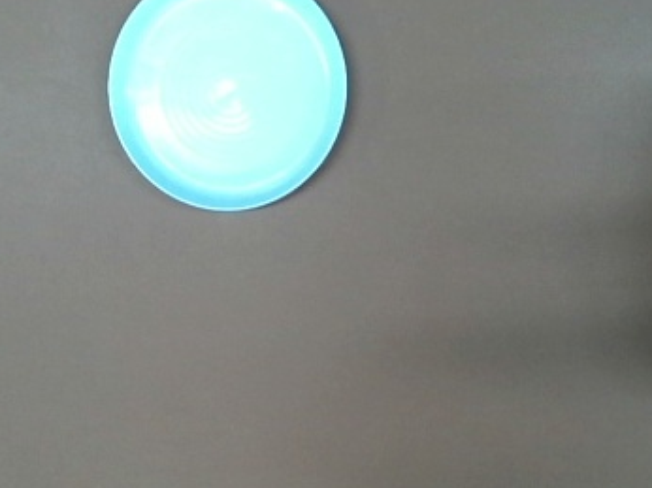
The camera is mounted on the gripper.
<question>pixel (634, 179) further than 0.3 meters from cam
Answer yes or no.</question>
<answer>yes</answer>
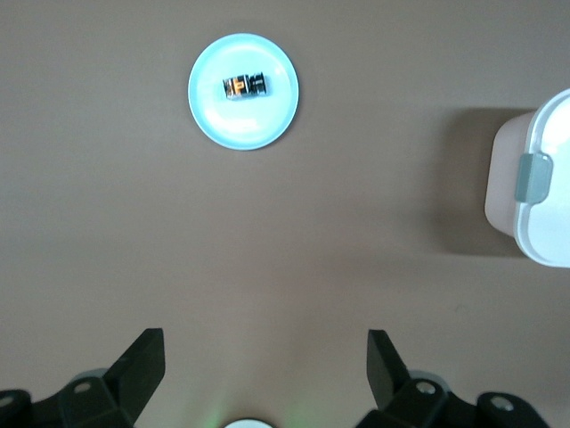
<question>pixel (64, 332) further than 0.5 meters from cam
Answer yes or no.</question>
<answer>yes</answer>
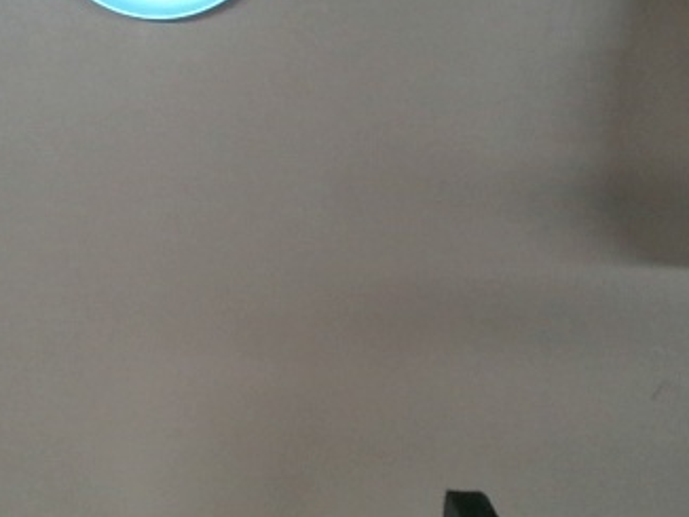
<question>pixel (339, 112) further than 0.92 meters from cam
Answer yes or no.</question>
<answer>no</answer>
